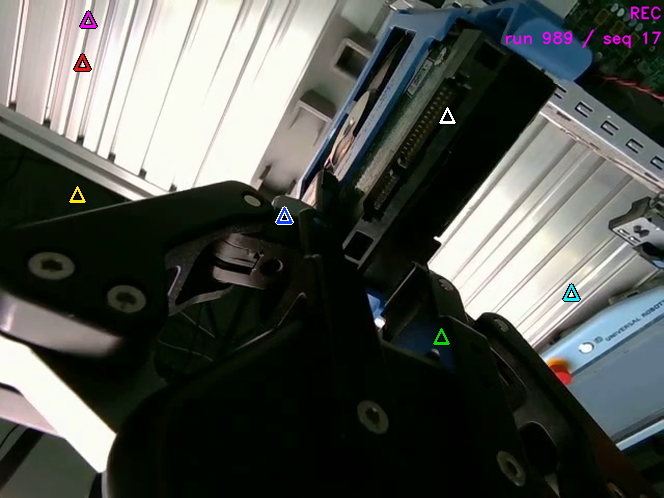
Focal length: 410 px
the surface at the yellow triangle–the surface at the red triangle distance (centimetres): 121.0
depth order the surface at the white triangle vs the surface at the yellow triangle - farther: surface at the yellow triangle
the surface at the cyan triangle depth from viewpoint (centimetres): 52.7
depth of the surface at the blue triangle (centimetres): 12.2
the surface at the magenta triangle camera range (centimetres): 41.8
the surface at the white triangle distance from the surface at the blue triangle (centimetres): 5.5
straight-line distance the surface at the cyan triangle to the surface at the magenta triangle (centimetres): 64.3
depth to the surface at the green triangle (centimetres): 10.2
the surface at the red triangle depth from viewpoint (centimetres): 43.9
